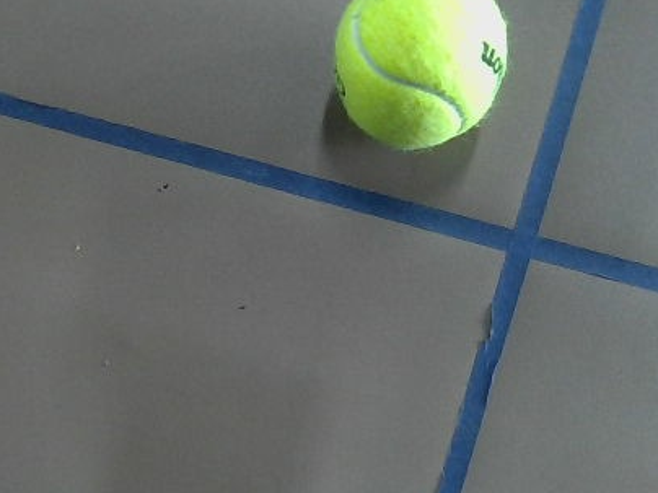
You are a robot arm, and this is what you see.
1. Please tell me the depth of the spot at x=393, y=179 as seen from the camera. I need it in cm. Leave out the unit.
33.6
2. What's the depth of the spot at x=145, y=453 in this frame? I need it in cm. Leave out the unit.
33.1
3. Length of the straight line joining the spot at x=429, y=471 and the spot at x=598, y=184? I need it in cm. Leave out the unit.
14.3
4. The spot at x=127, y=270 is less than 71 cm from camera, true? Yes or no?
Yes.
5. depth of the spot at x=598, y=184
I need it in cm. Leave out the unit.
33.2
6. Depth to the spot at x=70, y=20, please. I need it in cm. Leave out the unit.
34.7
